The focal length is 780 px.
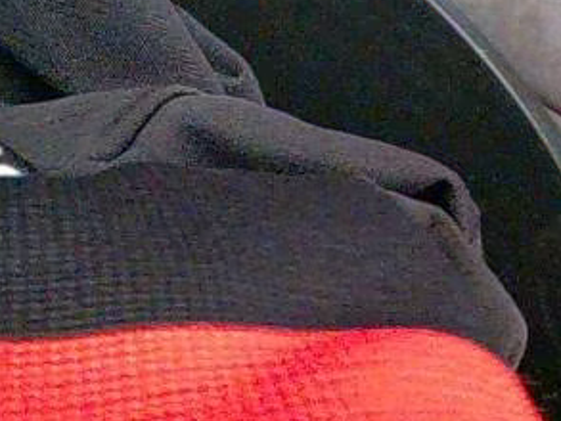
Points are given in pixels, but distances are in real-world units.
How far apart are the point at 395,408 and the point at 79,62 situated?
112mm

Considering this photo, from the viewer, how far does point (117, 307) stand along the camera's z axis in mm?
70

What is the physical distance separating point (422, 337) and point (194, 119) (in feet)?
0.25

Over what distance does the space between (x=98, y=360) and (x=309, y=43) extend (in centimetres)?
20.9

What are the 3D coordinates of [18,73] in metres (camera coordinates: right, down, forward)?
(-0.049, -0.025, 0.152)

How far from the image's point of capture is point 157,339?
0.225 feet

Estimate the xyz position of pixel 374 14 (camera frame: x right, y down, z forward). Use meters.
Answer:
(0.030, -0.062, 0.249)

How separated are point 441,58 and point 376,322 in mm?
176

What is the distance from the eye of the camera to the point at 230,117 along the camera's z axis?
0.455 ft

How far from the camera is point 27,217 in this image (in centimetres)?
7.5

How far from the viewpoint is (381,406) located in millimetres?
64

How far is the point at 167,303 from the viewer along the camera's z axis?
2.79 inches

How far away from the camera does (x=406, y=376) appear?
67 millimetres

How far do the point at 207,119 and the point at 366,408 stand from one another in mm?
83

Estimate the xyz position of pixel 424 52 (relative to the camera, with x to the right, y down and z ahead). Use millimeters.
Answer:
(45, -49, 239)

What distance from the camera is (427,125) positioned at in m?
0.24

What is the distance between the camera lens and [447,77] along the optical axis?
235 mm
